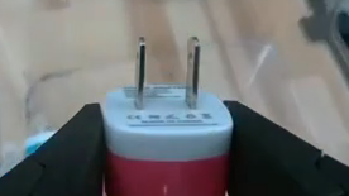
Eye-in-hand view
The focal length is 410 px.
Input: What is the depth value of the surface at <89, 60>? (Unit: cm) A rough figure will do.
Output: 36 centimetres.
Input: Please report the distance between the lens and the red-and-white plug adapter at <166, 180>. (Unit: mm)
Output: 91 millimetres.
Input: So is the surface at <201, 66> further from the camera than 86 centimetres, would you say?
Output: No.
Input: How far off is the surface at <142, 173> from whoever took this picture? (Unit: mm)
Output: 90 millimetres.
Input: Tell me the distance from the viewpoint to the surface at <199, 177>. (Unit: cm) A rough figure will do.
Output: 9 centimetres.
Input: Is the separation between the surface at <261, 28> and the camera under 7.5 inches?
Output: No.
